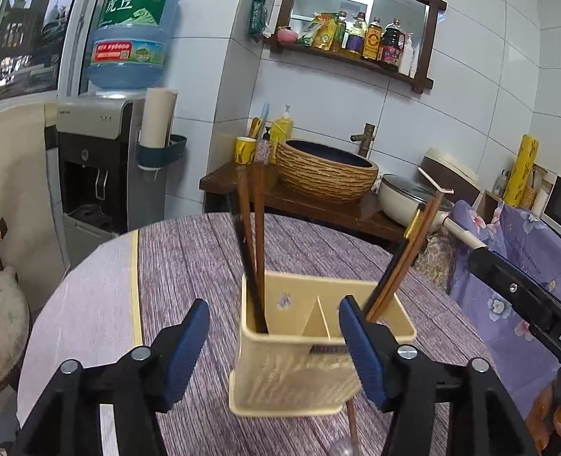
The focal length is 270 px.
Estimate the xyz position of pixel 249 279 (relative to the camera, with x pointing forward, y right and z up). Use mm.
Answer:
(204, -25, -40)

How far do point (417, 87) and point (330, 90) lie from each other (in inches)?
15.93

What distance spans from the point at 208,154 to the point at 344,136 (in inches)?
24.62

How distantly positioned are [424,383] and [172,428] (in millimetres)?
257

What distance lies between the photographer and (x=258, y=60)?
100.9 centimetres

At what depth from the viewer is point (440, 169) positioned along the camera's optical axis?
2.949ft

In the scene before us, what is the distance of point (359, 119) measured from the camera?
108.8cm

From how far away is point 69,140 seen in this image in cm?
59.2

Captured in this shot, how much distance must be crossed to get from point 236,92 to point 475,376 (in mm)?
1048

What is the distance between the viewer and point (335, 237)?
65.5 cm

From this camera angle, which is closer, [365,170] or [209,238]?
[209,238]

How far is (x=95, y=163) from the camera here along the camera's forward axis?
625 mm

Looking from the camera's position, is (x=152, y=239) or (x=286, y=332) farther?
(x=152, y=239)

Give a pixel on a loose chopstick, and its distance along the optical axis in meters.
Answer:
[354, 443], 0.210 meters

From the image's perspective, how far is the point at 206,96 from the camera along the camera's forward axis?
772mm

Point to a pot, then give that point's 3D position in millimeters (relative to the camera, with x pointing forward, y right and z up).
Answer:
(411, 203), at (758, 412, 80)

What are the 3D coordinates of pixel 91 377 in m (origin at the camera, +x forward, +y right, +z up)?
(0.058, -0.060, -0.048)

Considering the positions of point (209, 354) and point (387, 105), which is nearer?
point (209, 354)

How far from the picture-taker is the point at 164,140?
66.2 centimetres

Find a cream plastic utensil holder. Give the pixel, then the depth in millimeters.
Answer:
(295, 370), 183 millimeters

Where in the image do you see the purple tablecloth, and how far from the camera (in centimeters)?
(196, 271), 42.2 centimeters

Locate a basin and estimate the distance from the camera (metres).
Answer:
(327,168), 0.787 metres
